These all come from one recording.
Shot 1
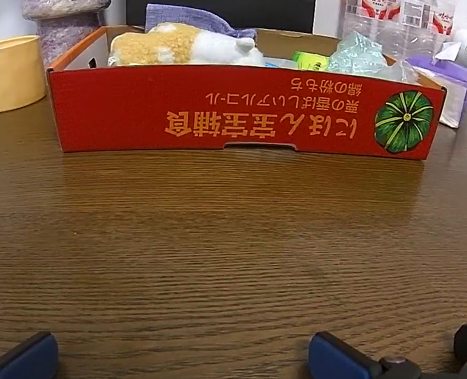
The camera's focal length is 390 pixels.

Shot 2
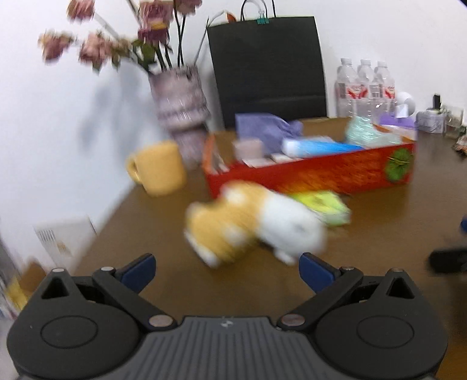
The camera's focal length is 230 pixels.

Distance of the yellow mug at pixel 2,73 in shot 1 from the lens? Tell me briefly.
Close to 0.372 m.

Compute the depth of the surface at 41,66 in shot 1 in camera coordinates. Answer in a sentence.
That's 0.418 m.

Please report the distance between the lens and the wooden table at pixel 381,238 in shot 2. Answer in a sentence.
The depth is 0.214 m.

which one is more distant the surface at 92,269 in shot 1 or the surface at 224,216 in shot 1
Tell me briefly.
Farther: the surface at 224,216 in shot 1

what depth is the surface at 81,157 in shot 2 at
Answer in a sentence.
I'd estimate 0.641 m.

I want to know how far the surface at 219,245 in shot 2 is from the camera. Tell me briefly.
About 0.210 m.

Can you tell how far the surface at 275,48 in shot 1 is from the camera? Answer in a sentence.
The surface at 275,48 in shot 1 sits about 0.488 m away.

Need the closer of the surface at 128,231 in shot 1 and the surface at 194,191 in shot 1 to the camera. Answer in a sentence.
That would be the surface at 128,231 in shot 1.

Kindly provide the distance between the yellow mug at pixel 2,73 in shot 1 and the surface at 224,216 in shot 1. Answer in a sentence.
They're about 0.319 m apart.

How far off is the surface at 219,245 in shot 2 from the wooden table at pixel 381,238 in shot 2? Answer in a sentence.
I get 0.183 m.

